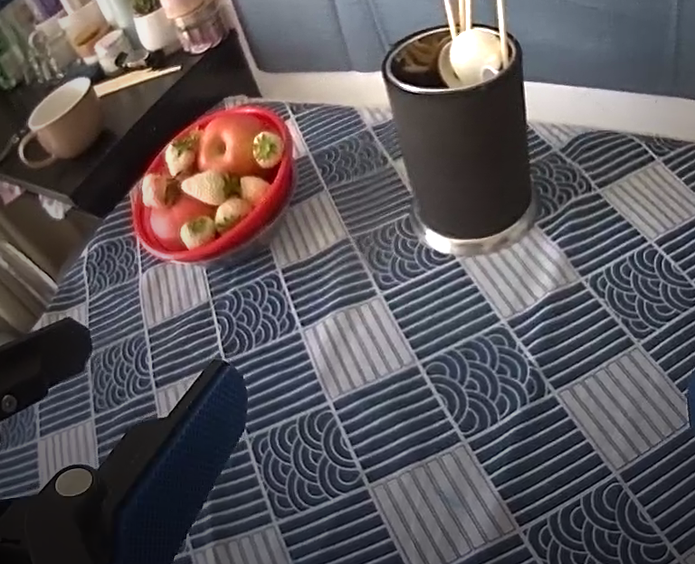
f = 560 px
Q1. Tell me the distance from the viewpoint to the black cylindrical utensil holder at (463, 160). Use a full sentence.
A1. Along the camera's viewing axis, the black cylindrical utensil holder at (463, 160) is 402mm out.

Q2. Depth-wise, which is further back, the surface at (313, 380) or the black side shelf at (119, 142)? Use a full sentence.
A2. Between the surface at (313, 380) and the black side shelf at (119, 142), the more distant from the lens is the black side shelf at (119, 142).

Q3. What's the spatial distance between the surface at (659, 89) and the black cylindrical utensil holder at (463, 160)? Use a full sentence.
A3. The distance of the surface at (659, 89) from the black cylindrical utensil holder at (463, 160) is about 291mm.

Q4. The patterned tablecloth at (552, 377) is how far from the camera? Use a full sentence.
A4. The patterned tablecloth at (552, 377) is at a depth of 382mm.

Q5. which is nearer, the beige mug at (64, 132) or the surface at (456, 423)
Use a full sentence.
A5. The nearer to the camera, of the beige mug at (64, 132) and the surface at (456, 423), is the surface at (456, 423).

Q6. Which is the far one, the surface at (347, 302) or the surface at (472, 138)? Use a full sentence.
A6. Between the surface at (347, 302) and the surface at (472, 138), the greater distance from the camera belongs to the surface at (347, 302).

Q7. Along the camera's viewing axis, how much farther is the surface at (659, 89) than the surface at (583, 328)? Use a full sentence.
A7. Compared with the surface at (583, 328), the surface at (659, 89) is farther from the lens by 108mm.

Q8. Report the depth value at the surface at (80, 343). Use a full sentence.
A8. Relative to the camera, the surface at (80, 343) sits at a depth of 164mm.

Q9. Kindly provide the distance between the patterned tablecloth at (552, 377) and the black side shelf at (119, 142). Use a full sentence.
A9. The patterned tablecloth at (552, 377) and the black side shelf at (119, 142) sit about 563mm from each other.

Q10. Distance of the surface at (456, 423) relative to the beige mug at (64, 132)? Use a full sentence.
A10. The beige mug at (64, 132) and the surface at (456, 423) sit about 564mm from each other.

